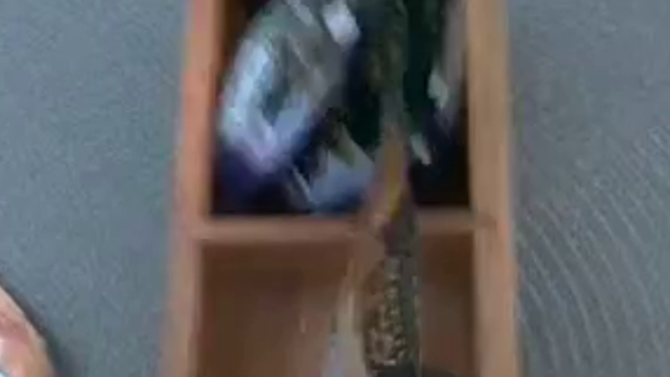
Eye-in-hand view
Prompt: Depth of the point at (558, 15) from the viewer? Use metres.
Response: 0.239 metres

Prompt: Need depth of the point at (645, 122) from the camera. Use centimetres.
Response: 22.2 centimetres

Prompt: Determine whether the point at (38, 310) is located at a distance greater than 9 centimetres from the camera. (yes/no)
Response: yes

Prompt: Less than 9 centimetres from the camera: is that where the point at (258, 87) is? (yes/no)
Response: no

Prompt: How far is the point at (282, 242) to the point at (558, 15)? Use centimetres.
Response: 12.1 centimetres

